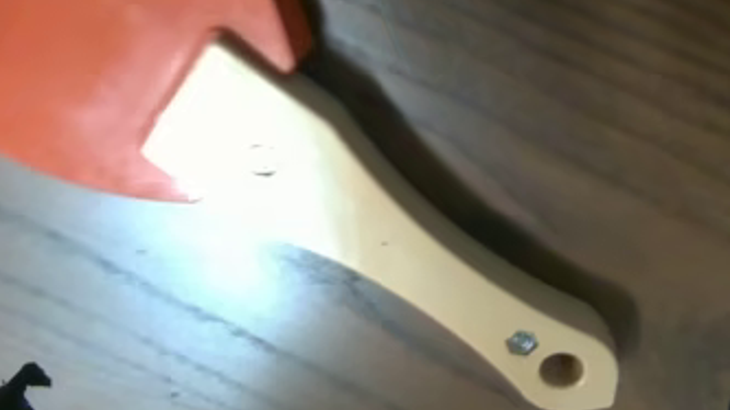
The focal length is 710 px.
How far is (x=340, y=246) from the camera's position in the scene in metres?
0.17

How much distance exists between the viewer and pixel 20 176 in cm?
19.1

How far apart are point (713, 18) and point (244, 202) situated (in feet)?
0.36

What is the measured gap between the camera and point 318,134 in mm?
157

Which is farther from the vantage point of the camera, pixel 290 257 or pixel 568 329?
pixel 290 257

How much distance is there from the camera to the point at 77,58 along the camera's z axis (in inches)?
6.51

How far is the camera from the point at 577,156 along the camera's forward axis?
167 mm

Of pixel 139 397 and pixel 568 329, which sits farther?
pixel 139 397

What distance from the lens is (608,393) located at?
0.18 metres

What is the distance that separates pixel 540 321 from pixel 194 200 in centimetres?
8.8

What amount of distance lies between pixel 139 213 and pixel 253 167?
0.05 m

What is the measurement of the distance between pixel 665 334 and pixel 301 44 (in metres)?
0.12

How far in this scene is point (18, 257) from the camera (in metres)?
0.20

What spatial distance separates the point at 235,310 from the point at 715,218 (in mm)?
127

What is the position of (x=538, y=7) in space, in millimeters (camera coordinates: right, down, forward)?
(38, -43, 154)

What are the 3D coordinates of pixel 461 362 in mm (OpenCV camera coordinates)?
(27, 43, 198)

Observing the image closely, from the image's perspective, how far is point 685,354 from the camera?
0.19m

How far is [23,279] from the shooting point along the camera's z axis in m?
0.21

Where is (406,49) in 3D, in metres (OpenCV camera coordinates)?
(0.010, -0.036, 0.161)

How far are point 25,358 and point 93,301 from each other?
0.04 m

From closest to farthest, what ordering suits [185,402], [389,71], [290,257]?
[389,71] < [290,257] < [185,402]

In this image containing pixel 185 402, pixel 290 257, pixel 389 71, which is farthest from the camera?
pixel 185 402

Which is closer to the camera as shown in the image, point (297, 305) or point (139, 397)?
point (297, 305)
